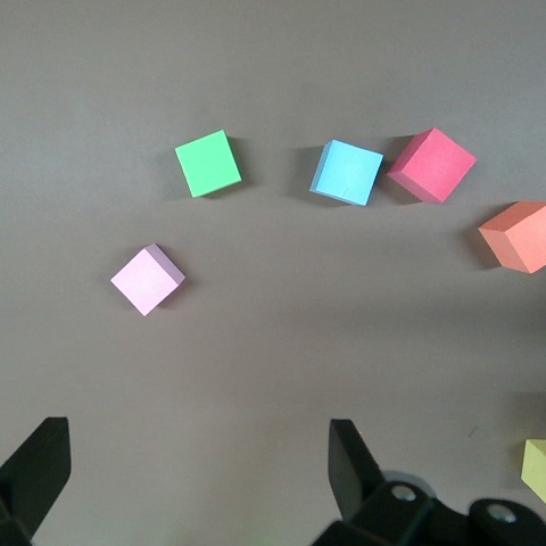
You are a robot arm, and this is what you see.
Input: Would it be false to say the green block at <206, 159> is to the right of the blue block at <348, 167> from the camera's view?
(A) no
(B) yes
Output: B
Input: Split the photo with one vertical cut so the green block at <206, 159> and the blue block at <348, 167> land in different parts: is the green block at <206, 159> in the left or right part?
(A) left
(B) right
Output: A
